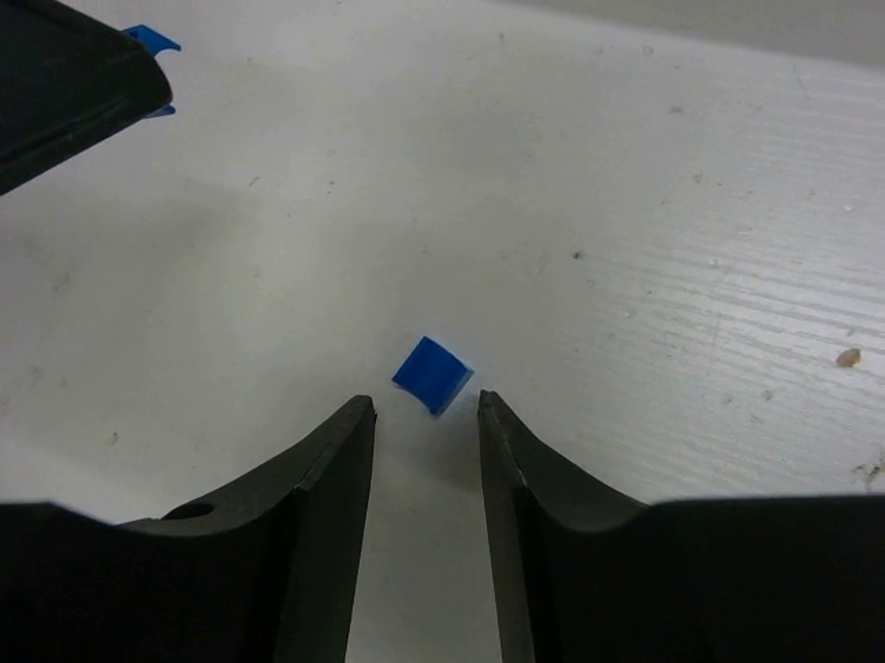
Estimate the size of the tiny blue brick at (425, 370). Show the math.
True span ≈ 1.8 cm
Edge pixels: (408, 357), (455, 394)
Span in the image = √((455 - 408)² + (394 - 357)²) = 60 px
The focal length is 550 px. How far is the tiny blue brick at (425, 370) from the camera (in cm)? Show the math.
Distance = focal length × true span / span in the image = 550 × 1.8 / 60 = 16.5 cm
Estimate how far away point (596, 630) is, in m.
0.048
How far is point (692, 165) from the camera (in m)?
0.147
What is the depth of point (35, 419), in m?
0.195
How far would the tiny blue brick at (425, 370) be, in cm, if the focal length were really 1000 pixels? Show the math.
Distance = focal length × true span / span in the image = 1000 × 1.8 / 60 = 30.0 cm
